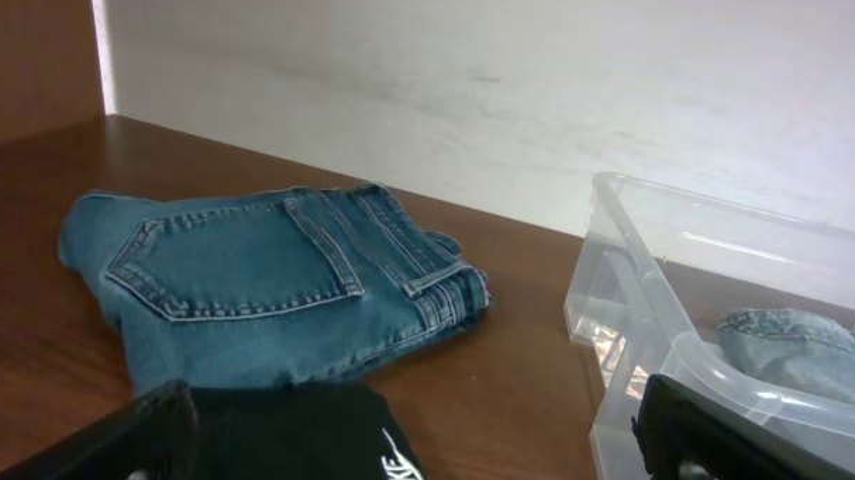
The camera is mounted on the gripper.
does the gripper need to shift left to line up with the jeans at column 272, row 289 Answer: Yep.
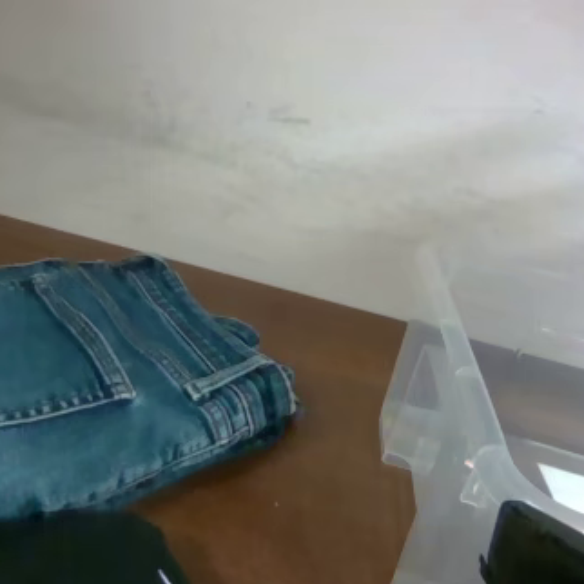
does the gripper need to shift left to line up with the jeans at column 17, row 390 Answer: Yep.
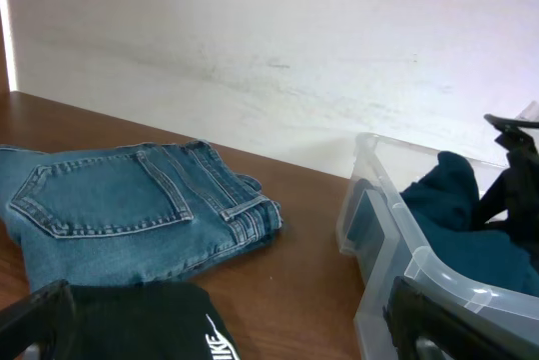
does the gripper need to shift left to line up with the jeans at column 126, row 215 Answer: Yep.
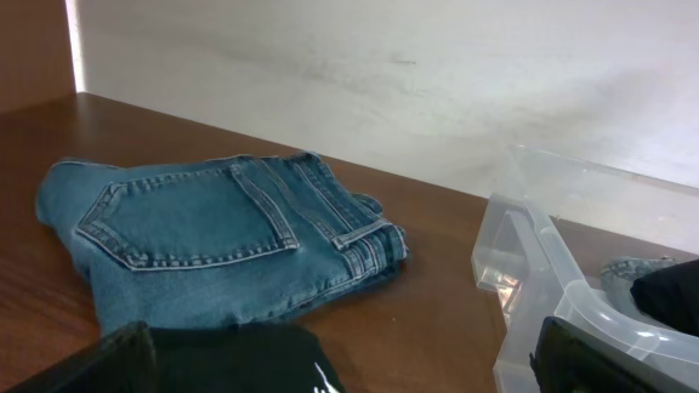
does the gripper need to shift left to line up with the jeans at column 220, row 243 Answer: Yep.
